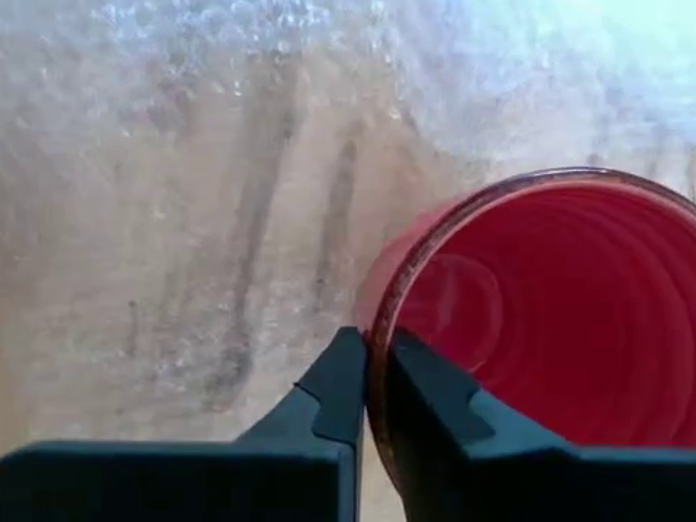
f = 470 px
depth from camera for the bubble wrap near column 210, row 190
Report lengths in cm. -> Around 20.4 cm.
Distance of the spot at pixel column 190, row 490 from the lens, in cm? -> It's 3.4 cm away.
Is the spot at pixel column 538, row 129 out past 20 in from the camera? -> No
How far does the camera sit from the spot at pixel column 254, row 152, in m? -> Depth: 0.209 m.
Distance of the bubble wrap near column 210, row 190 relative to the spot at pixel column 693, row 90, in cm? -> The distance is about 25.8 cm.
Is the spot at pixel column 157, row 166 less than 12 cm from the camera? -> No
